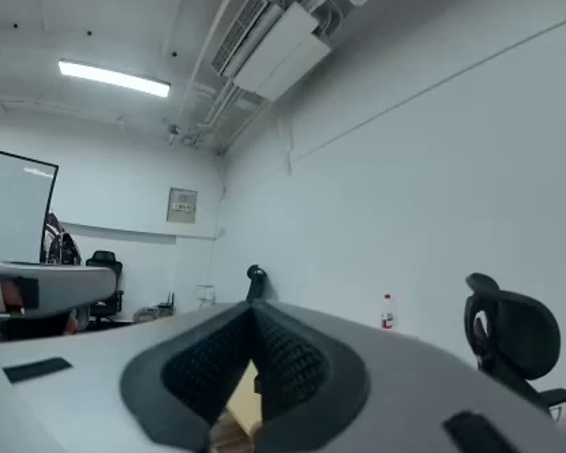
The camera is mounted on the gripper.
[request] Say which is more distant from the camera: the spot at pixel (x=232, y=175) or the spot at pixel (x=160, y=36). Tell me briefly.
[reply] The spot at pixel (x=232, y=175) is deeper.
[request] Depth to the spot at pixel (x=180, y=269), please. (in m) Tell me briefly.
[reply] The spot at pixel (x=180, y=269) sits about 3.74 metres away.
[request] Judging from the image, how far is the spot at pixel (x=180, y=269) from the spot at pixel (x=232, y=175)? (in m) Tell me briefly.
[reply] Estimated: 2.12 metres.
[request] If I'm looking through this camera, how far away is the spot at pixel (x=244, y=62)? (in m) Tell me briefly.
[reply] Estimated at 1.81 metres.
